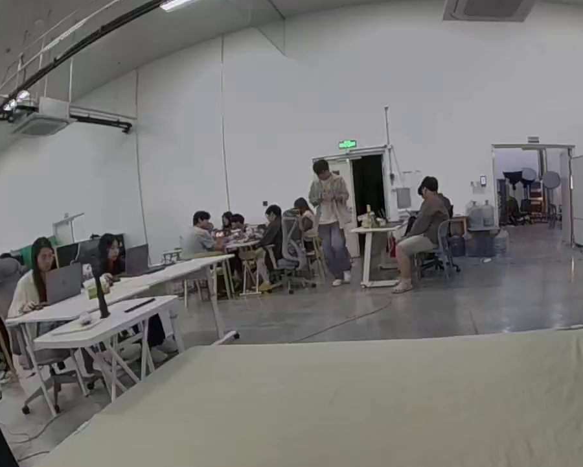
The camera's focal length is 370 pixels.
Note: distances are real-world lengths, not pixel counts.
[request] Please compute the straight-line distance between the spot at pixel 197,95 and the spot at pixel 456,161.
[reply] It comes to 5.52 m.
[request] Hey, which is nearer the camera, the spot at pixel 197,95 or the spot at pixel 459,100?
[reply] It's the spot at pixel 459,100.
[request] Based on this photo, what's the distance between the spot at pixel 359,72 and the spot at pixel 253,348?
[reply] My estimate is 6.95 m.
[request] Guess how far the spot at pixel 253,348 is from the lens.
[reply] About 1.51 m.
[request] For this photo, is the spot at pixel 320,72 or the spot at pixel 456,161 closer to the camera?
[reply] Going with the spot at pixel 456,161.
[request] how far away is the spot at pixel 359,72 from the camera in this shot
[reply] I'd say 7.17 m.
